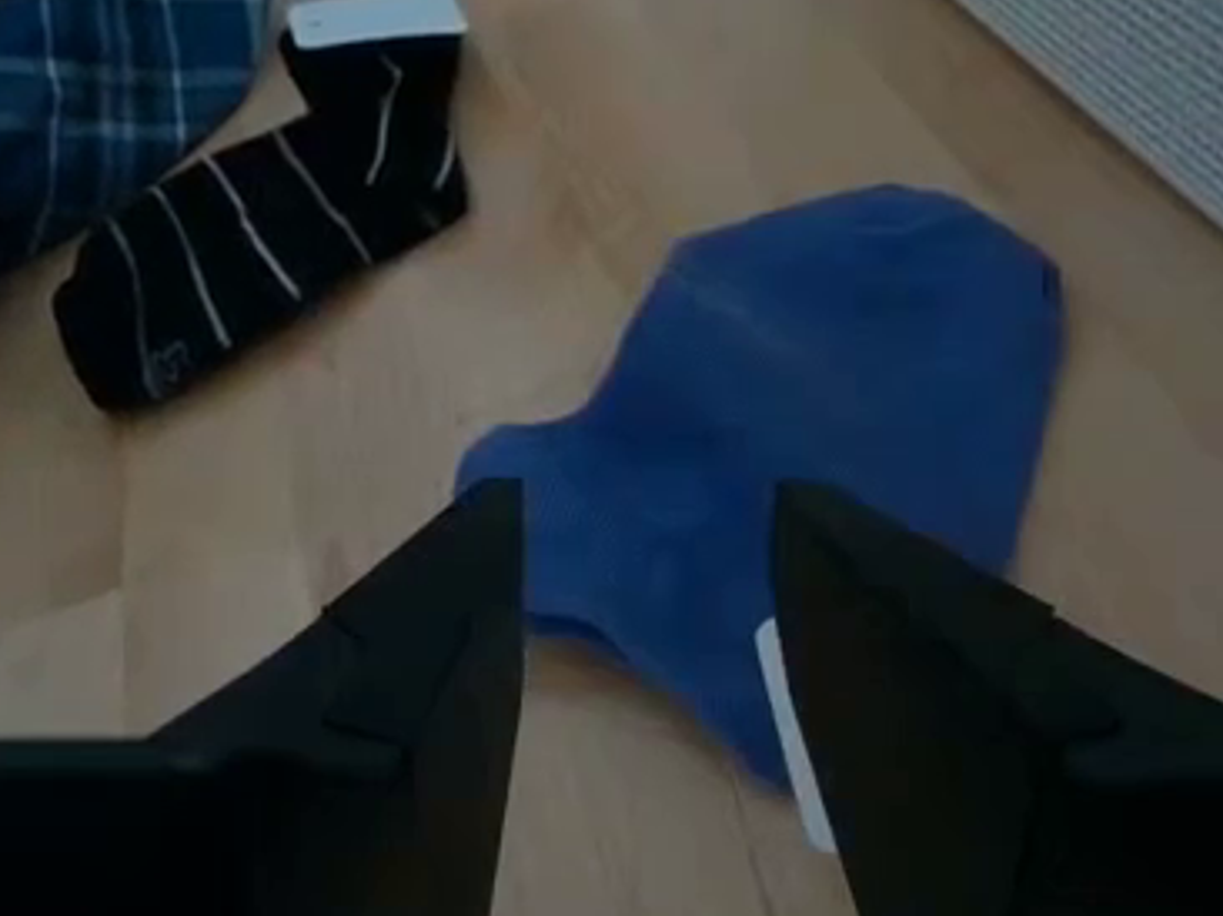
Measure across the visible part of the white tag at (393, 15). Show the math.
Physical size ~ 5.2 cm
Edges: (291, 25), (457, 10)
Size in the image = sqrt((457 - 291)**2 + (25 - 10)**2) = 167 px
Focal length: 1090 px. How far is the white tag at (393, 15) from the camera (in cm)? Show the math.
Depth = focal length * physical size / size in the image = 1090 * 5.2 / 167 = 33.9 cm
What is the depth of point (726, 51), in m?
0.305
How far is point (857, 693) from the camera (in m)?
0.083
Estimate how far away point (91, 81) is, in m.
0.312
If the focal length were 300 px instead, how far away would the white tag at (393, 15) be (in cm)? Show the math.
Depth = focal length * physical size / size in the image = 300 * 5.2 / 167 = 9.3 cm
